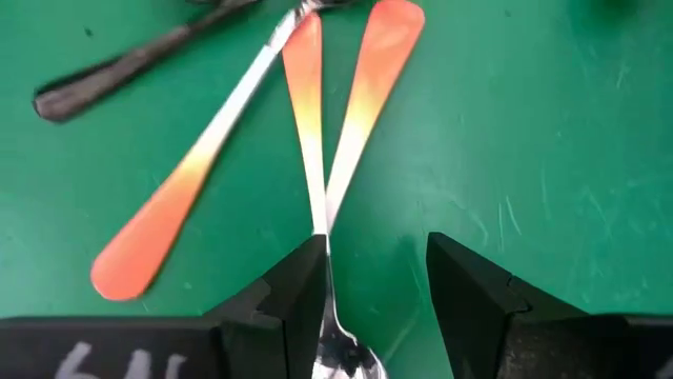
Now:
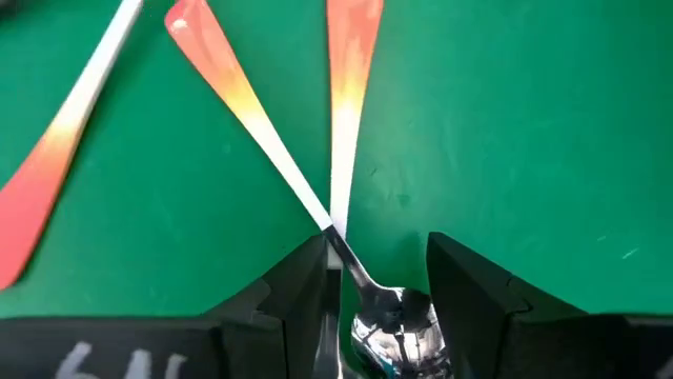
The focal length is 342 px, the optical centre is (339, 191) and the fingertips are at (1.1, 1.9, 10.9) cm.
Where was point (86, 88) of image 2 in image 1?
[222, 123]
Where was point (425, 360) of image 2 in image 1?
out of view
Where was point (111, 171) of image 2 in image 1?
[234, 197]
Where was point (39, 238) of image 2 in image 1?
[167, 254]
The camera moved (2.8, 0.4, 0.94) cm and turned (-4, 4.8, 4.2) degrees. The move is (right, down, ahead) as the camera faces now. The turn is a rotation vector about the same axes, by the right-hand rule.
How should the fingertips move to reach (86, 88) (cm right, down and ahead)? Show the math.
In image 1: (222, 123)
Lens distortion: small
Corrected for the turn = (222, 123) rotated by (4, -4.8, -4.2) degrees = (181, 105)
Parallax in x = 181 - 86 = 95 px
Pixels from centre = 181 - 339 = -158 px
Depth = (focal length * move right - pixels from centre * move ahead) / parallax = (342 * 2.8 - (-158) * 0.94) / 95 = (957.6 - (-148.52)) / 95 = 1106.12 / 95 = 11.6 cm
Right of the camera = (x - centre x) * depth / focal length = (86 - 339) * 11.6 / 342 = -8.6 cm
Down from the camera = (y - centre y) * depth / focal length = (88 - 191) * 11.6 / 342 = -3.5 cm
From the fingertips = (right, down, depth) - fingertips = (-8.6, -3.5, 11.6) - (1.1, 1.9, 10.9) = (-9.7, -5.4, 0.7) cm
Would closing now pinch that exact spot? no
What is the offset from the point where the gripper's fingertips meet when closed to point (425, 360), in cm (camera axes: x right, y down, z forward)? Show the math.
In image 1: out of view, so can't triangulate
Estimated depth ≈ 11.3 cm
Right of the camera = (x - centre x) * depth / focal length = (425 - 339) * 11.3 / 342 = 2.8 cm
Down from the camera = (y - centre y) * depth / focal length = (360 - 191) * 11.3 / 342 = 5.6 cm
From the fingertips = (right, down, depth) - fingertips = (2.8, 5.6, 11.3) - (1.1, 1.9, 10.9) = (1.7, 3.7, 0.4) cm
Would closing now pinch that exact spot? no
